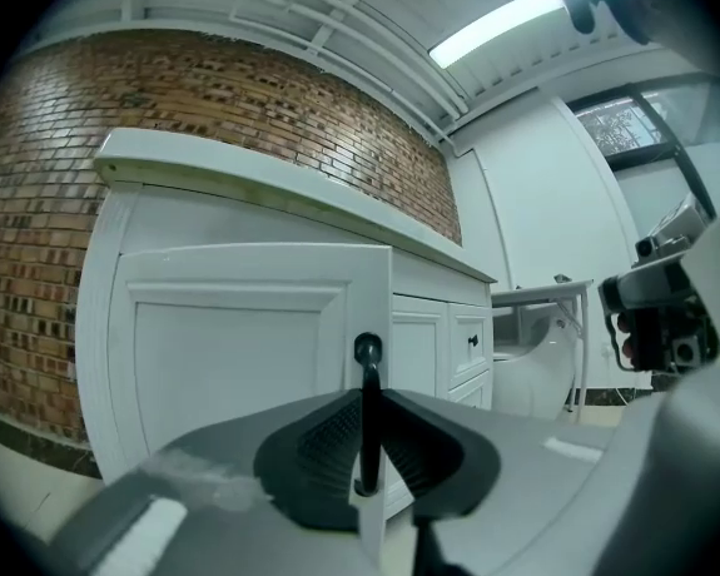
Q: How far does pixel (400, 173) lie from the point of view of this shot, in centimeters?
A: Roughly 119.4 centimeters
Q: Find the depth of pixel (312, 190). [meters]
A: Roughly 0.228 meters
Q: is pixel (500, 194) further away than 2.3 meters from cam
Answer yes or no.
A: No
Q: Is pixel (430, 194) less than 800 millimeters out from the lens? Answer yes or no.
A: No
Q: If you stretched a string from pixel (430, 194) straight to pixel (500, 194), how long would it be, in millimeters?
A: Roughly 656 millimeters
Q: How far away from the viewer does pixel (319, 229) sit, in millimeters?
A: Roughly 276 millimeters
